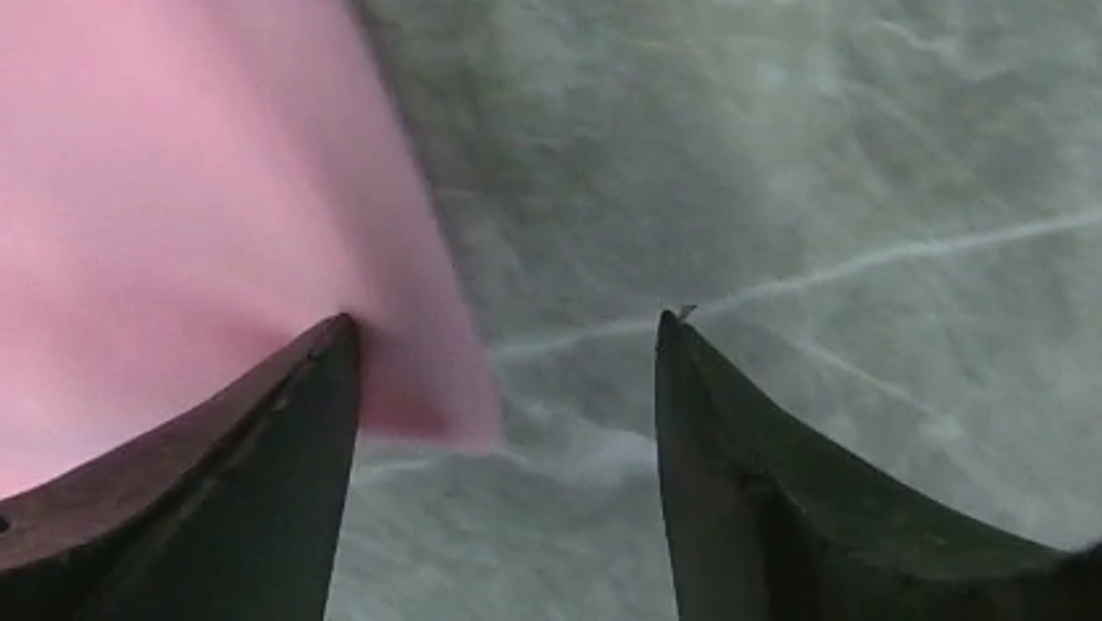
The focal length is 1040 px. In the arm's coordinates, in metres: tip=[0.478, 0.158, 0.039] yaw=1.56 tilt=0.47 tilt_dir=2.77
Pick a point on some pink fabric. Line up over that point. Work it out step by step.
Pink fabric: pixel (40, 143)
Spot straight below the gripper: (484, 274)
Offset right in the picture ~ -0.062 m
Offset up in the picture ~ 0.027 m
Picture right, in the arm's axes = (cos(yaw), sin(yaw)) = (cos(1.56), sin(1.56)) = (0.011, 1.000)
Picture up, in the arm's axes = (-sin(yaw), cos(yaw)) = (-1.000, 0.011)
Move = offset right * picture right + offset up * picture up = -0.062 * (0.011, 1.000) + 0.027 * (-1.000, 0.011) = (-0.028, -0.062) m
Goal = tip + move = (0.478, 0.158) + (-0.028, -0.062) = (0.450, 0.096) m
Distance to move = sqrt((-0.028)**2 + (-0.062)**2) = 0.068 m
Lined up to begin with (within 0.02 m)? 0.068 >= 0.02, so no
